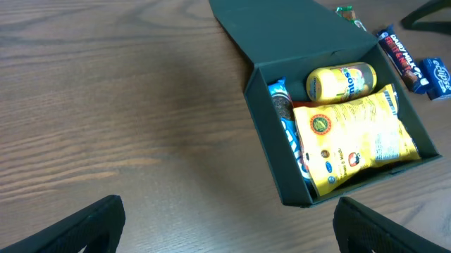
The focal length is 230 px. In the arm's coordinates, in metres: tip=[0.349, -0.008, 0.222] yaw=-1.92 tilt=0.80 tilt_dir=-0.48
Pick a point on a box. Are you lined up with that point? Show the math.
Box: at (293, 38)
Going straight down, the gripper lands at: (204, 206)
Error right in the image: about 0.120 m
Error up in the image: about 0.240 m
Image right, in the arm's axes = (cos(yaw), sin(yaw)) = (cos(-1.92), sin(-1.92)) = (-0.342, -0.940)
Image up, in the arm's axes = (-sin(yaw), cos(yaw)) = (0.940, -0.342)
Move = error right * image right + error up * image up = 0.120 * (-0.342, -0.940) + 0.240 * (0.940, -0.342) = (0.185, -0.195) m
Goal = tip + move = (0.349, -0.008) + (0.185, -0.195) = (0.534, -0.203) m
Length of the move = sqrt(0.185^2 + (-0.195)^2) = 0.269 m
Lined up (within 0.02 m)? 0.269 >= 0.02, so no
